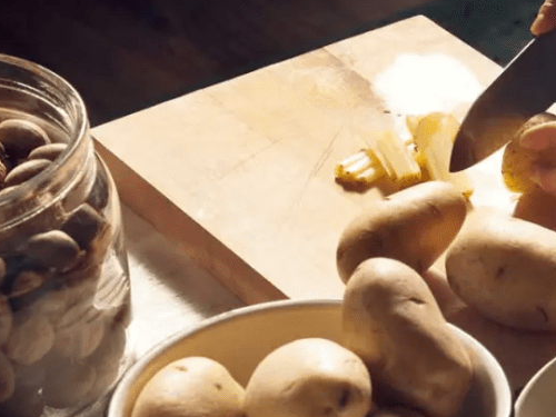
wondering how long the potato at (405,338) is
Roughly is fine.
0.1 meters.
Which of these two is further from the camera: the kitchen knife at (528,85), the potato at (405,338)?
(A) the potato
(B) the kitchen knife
(B)
